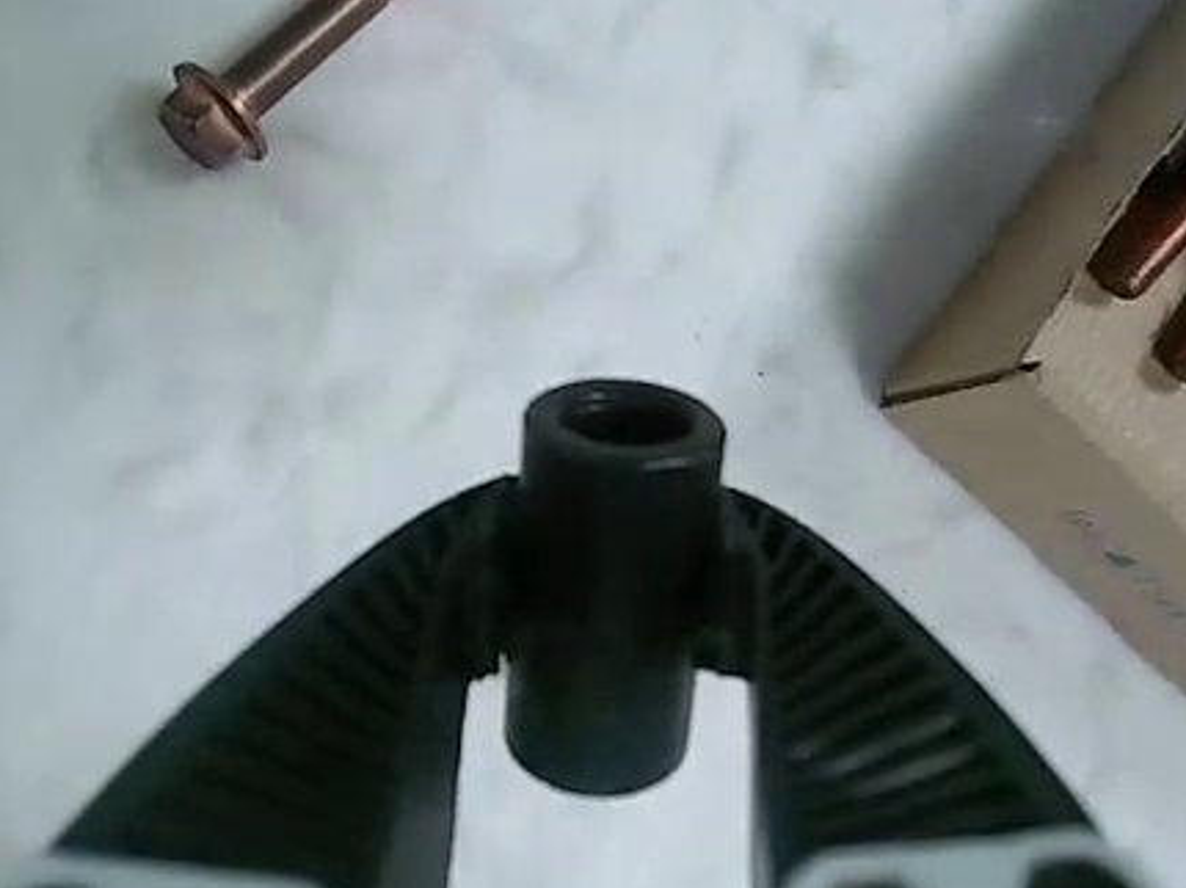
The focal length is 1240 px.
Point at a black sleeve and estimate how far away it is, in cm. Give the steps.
Location: (605, 632)
Opposite edges: (623, 381), (623, 795)
Span in pixels = 795 - 381 = 414 px
Physical span: about 4.3 cm
Distance = focal length * physical span / span in pixels = 1240 * 4.3 / 414 = 12.9 cm
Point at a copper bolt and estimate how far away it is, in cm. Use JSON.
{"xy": [321, 23], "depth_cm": 21.9}
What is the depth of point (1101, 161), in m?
0.244
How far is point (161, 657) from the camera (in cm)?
20.5
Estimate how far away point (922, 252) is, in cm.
25.5
